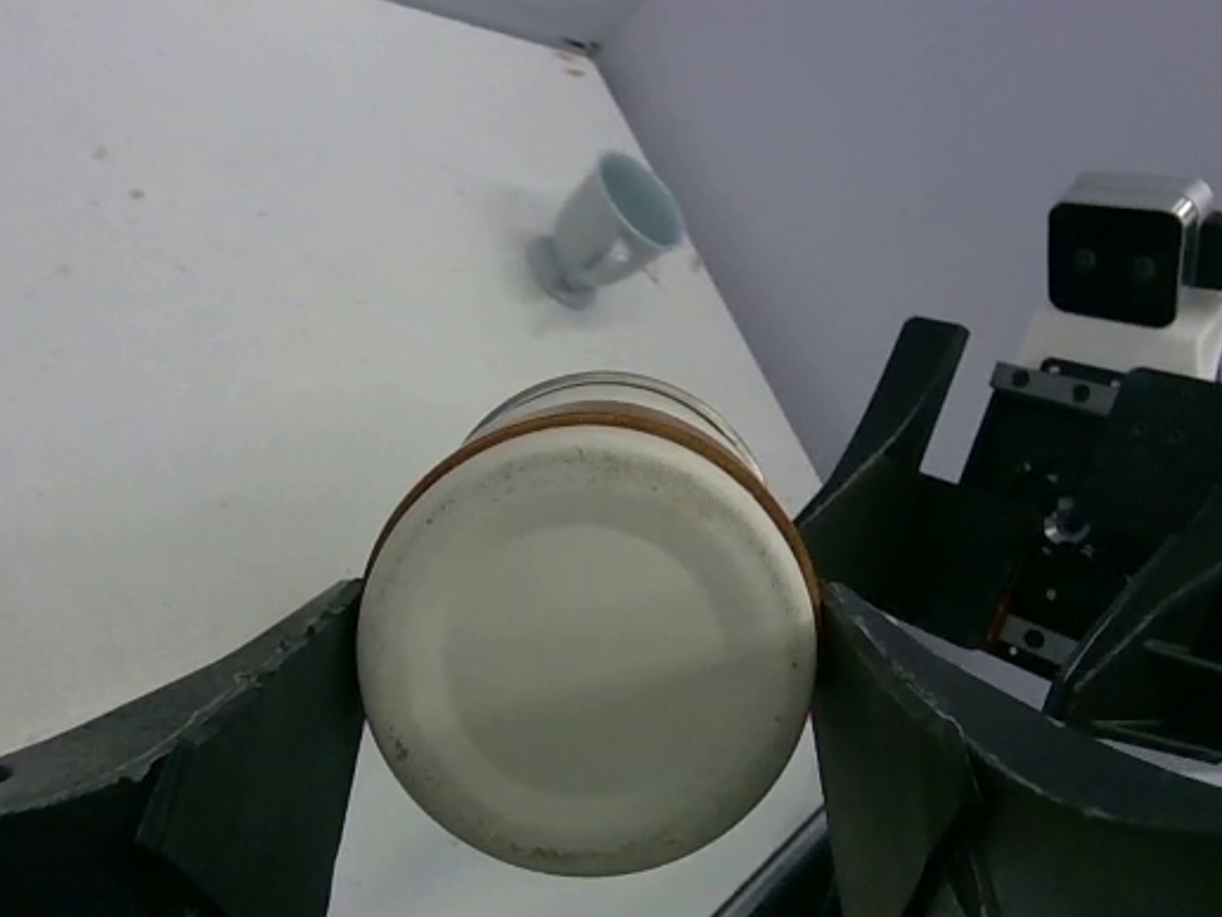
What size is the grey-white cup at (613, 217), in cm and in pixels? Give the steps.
Actual size ≈ 9.9 cm
Edge pixels: (555, 254), (664, 186)
Size in the image = √((664 − 555)² + (254 − 186)²) = 128 px
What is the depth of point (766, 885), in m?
0.57
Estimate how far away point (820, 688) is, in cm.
14.3
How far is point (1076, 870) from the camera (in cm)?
6.9
